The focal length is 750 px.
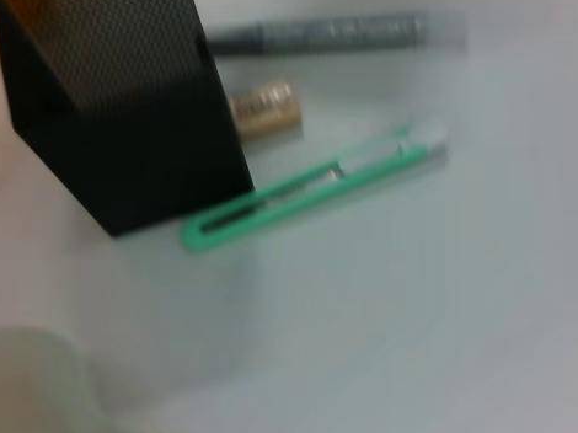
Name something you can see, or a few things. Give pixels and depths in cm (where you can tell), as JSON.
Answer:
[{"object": "holder", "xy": [119, 84]}, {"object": "knife", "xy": [316, 187], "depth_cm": 35.5}, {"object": "glue", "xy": [340, 33], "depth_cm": 38.6}, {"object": "eraser", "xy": [263, 107], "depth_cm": 36.5}]

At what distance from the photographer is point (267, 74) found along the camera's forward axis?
0.387 meters

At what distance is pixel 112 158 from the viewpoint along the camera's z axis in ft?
0.972

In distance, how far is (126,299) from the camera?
34.3 centimetres

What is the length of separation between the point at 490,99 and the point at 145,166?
0.168m

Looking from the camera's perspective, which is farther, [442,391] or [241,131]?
[241,131]

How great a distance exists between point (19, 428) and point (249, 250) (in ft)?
0.413

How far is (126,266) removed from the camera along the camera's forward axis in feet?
1.147

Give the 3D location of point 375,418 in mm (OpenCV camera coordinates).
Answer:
(35, 83, 312)

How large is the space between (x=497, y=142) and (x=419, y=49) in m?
0.063

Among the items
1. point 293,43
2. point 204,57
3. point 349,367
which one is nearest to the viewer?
point 204,57

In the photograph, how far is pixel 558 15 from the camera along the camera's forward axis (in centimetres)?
37.9

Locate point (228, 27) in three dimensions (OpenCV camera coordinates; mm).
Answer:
(-33, -101, 402)

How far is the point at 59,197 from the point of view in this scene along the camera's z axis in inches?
14.55

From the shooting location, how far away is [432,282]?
332mm

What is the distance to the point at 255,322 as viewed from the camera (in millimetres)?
332

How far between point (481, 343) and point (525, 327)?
19mm

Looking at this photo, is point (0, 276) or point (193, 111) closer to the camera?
point (193, 111)
